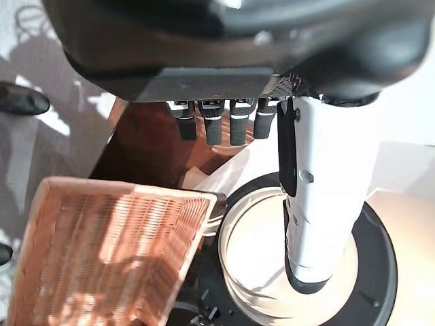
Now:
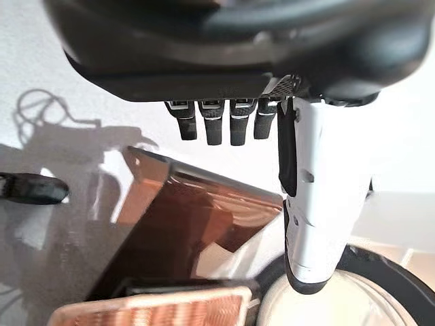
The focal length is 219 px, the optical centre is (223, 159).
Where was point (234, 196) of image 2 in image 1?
hidden
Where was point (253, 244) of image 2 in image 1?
[232, 174]
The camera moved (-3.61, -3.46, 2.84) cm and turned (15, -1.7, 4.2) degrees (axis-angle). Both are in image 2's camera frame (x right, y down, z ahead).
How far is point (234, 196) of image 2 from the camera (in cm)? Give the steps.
In image 1: hidden, so can't triangulate
Depth ≈ 39.4 cm
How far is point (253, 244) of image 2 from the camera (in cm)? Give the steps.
In image 1: (232, 174)
Lens distortion: small
Without the rotation = (232, 174) rotated by (-15, 1.7, -4.2) degrees = (243, 233)
Shift in y = 233 - 244 = -11 px
Pixels from centre = 233 - 159 = 74 px
Depth = (focal length * move down - pixels from centre * move ahead) / shift = (219 * (-3.46) - 74 * 2.84) / (-11) = (-757.74 - 210.16) / (-11) = -967.9 / (-11) = 88.0 cm
